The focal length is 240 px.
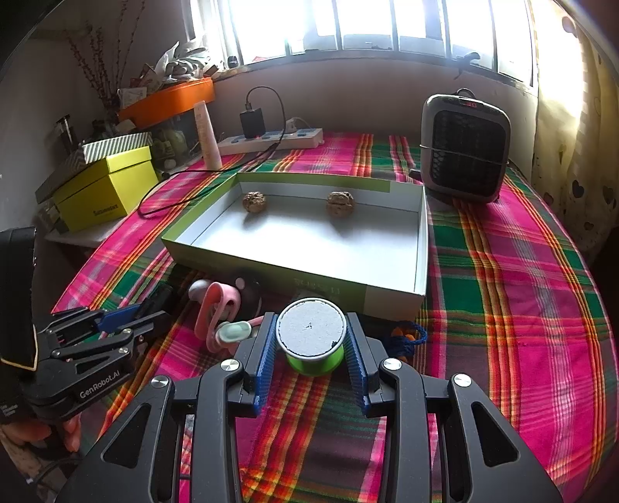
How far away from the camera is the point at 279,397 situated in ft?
0.430

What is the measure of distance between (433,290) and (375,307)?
61mm

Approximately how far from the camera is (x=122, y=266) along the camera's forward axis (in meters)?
0.250

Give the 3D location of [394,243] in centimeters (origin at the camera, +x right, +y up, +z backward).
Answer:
(8.2, 1.5, -21.4)

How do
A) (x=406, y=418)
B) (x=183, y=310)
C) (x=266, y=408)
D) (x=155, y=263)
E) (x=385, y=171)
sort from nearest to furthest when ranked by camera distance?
(x=406, y=418)
(x=266, y=408)
(x=183, y=310)
(x=155, y=263)
(x=385, y=171)

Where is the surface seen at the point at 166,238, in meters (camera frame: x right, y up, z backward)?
(-0.146, 0.022, -0.215)

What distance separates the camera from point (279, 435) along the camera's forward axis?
11.3 centimetres

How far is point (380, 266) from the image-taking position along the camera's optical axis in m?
0.196

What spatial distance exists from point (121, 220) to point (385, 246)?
0.463 metres

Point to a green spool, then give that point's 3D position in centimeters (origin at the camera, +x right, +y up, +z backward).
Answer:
(311, 336), at (0.2, -3.5, -10.6)

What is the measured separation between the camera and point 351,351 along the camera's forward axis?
0.094m

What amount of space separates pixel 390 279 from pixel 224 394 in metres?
0.157

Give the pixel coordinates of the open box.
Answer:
[419, 247]

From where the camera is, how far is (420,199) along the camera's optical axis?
0.229 meters

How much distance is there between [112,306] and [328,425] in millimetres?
255

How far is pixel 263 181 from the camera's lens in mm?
294

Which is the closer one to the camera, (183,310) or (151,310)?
(151,310)

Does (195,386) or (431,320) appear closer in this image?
(195,386)

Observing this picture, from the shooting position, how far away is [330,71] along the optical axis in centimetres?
45.0
